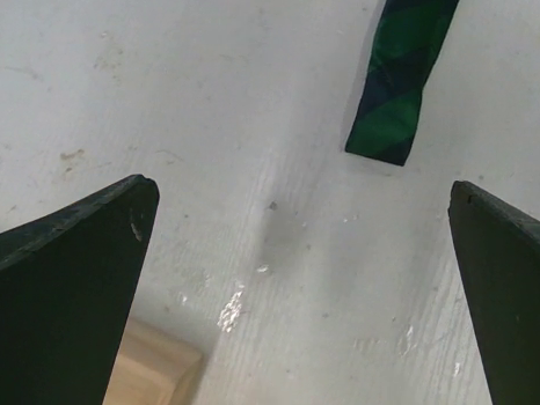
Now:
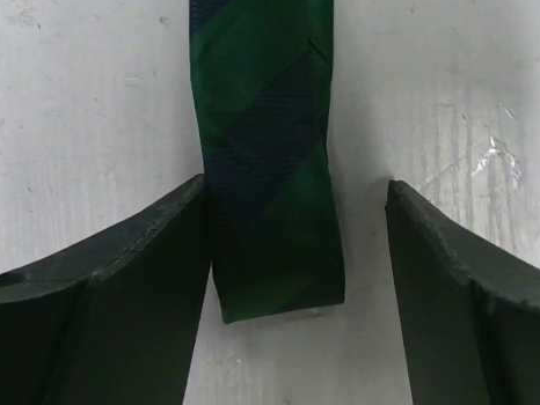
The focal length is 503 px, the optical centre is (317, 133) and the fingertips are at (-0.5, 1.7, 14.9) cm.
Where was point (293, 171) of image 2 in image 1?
[403, 93]
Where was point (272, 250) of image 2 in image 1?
[384, 126]
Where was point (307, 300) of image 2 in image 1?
[389, 158]
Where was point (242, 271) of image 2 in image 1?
[367, 131]
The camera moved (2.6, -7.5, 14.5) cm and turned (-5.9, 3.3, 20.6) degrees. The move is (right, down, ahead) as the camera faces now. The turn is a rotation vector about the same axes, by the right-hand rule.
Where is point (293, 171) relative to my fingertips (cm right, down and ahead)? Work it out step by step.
Match in image 1: (403, 93)
Lens distortion: small
With the camera's turn undone = (403, 93) rotated by (5.9, -3.3, -20.6) degrees = (346, 19)
Shift in y = 19 − 171 = -152 px
Pixels from centre = 19 − 133 = -114 px
Depth = (focal length × move down − pixels from centre × move ahead) ÷ shift = (503 × (-7.5) − (-114) × 14.5) ÷ (-152) = (-3772.5 − (-1653)) ÷ (-152) = -2119.5 ÷ (-152) = 13.9 cm
Right of the camera = (x − centre x) × depth ÷ focal length = (293 − 317) × 13.9 ÷ 503 = -0.7 cm
Down from the camera = (y − centre y) × depth ÷ focal length = (171 − 133) × 13.9 ÷ 503 = 1.1 cm
Offset = (right, down, depth) − fingertips = (-0.7, 1.1, 13.9) − (-0.5, 1.7, 14.9) = (-0.2, -0.6, -1.0) cm
Between the fingers? maybe
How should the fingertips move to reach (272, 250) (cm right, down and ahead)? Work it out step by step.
Match in image 1: (384, 126)
Lens distortion: small
With the camera's turn undone = (384, 126) rotated by (5.9, -3.3, -20.6) degrees = (340, 57)
Shift in y = 57 − 250 = -193 px
Pixels from centre = 57 − 133 = -76 px
Depth = (focal length × move down − pixels from centre × move ahead) ÷ shift = (503 × (-7.5) − (-76) × 14.5) ÷ (-193) = (-3772.5 − (-1102)) ÷ (-193) = -2670.5 ÷ (-193) = 13.8 cm
Right of the camera = (x − centre x) × depth ÷ focal length = (272 − 317) × 13.8 ÷ 503 = -1.2 cm
Down from the camera = (y − centre y) × depth ÷ focal length = (250 − 133) × 13.8 ÷ 503 = 3.2 cm
Offset = (right, down, depth) − fingertips = (-1.2, 3.2, 13.8) − (-0.5, 1.7, 14.9) = (-0.7, 1.5, -1.1) cm
Between the fingers? yes
